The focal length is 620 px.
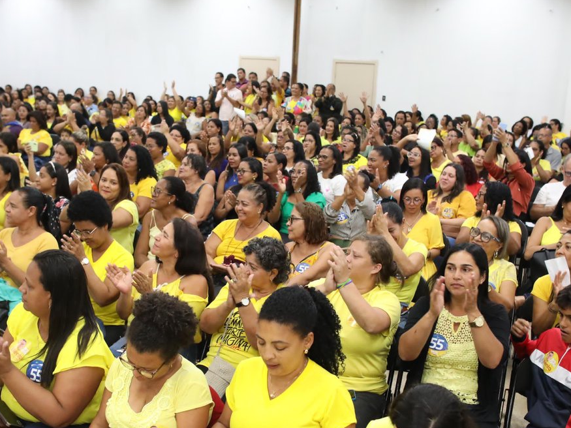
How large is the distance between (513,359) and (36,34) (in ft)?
59.7

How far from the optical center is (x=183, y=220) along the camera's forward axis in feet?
10.6

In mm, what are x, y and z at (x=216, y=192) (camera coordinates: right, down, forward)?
(-703, -208, 6270)

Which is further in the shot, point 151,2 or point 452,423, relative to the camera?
point 151,2

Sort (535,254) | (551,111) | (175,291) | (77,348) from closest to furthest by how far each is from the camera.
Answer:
(77,348) < (175,291) < (535,254) < (551,111)

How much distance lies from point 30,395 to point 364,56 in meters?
13.0

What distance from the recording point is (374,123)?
9658mm

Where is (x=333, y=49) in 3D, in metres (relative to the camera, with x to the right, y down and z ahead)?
(1.08, -3.76, 14.57)

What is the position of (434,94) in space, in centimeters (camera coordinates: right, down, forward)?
(320, -253, 1365)

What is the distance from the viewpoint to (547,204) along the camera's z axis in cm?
601

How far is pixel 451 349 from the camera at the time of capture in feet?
8.86

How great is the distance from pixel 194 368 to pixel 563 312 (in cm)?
153

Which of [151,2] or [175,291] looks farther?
[151,2]

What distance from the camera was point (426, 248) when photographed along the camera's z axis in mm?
4170

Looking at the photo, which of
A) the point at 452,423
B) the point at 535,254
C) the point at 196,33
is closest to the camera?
the point at 452,423

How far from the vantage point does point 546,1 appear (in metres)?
12.4

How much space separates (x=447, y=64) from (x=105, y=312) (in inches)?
451

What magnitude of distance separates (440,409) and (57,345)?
1.50m

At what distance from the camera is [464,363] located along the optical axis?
2678mm

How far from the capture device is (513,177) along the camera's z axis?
243 inches

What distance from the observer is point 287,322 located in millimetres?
2123

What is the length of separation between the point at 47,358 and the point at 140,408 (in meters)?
0.47
